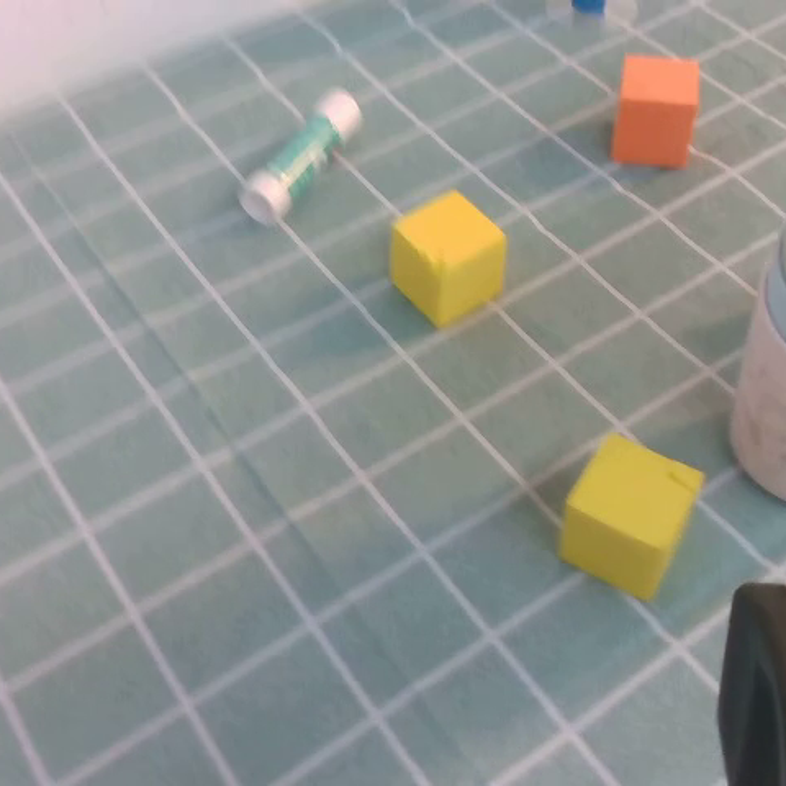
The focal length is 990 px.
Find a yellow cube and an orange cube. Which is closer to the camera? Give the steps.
Yellow cube: at (629, 506), depth: about 32.9 cm
Orange cube: at (659, 85), depth: about 47.5 cm
Depths: 32.9 < 47.5
Answer: yellow cube
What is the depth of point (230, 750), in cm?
32.0
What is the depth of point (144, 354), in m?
0.426
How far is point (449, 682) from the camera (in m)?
0.331
